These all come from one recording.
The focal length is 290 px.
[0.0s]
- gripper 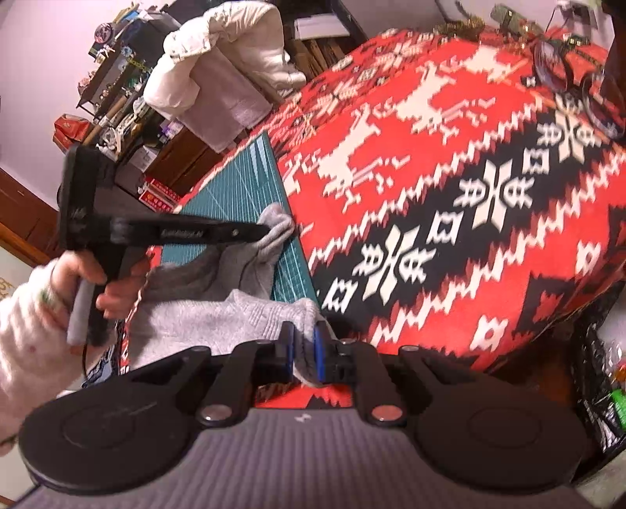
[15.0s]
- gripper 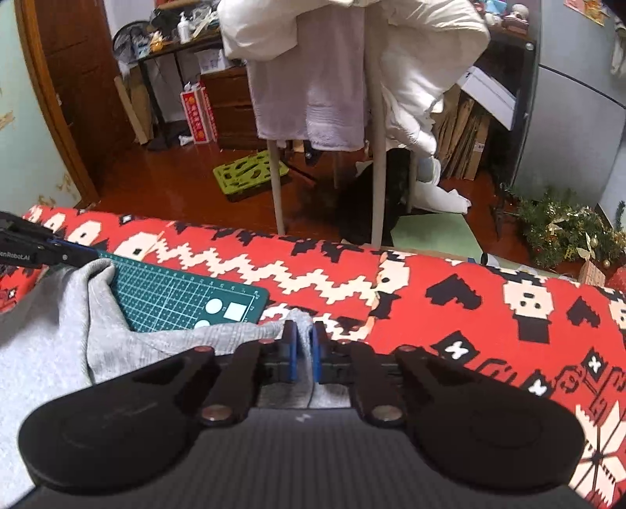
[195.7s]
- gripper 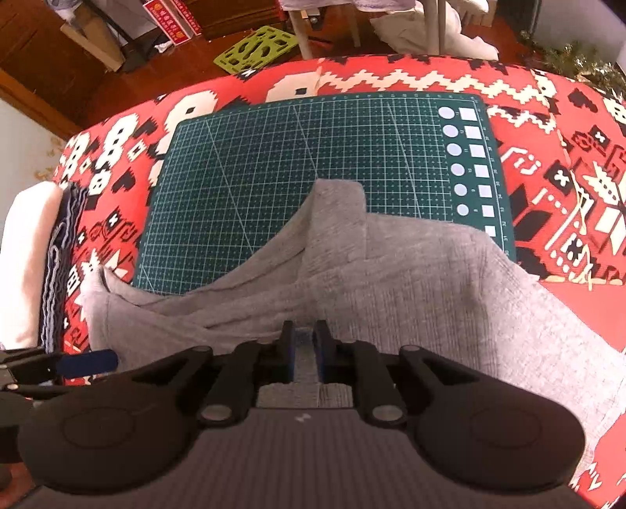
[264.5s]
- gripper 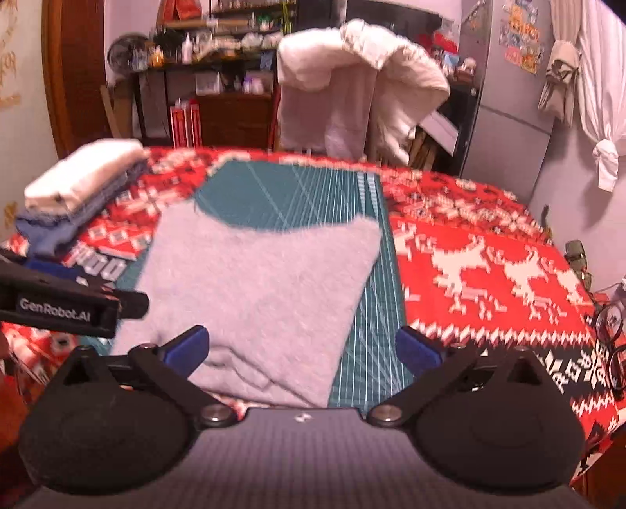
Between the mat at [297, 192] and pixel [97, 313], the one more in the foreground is pixel [97, 313].
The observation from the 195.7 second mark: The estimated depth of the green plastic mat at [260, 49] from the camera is thirty-seven inches.
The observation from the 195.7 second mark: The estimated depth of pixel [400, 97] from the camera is eight inches.
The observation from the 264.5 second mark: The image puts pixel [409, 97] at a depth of twenty-nine inches.
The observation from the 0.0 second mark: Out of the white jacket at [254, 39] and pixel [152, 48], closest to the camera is the white jacket at [254, 39].
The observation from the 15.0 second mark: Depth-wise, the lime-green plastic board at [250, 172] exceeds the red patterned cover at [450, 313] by forty-two inches.
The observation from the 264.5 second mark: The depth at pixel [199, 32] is fifty-three inches.
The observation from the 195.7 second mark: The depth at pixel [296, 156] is nine inches.
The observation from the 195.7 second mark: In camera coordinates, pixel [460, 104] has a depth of seven inches.
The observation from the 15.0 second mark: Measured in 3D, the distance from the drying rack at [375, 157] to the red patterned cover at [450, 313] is twenty inches.
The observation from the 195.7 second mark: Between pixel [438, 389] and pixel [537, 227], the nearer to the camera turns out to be pixel [438, 389].
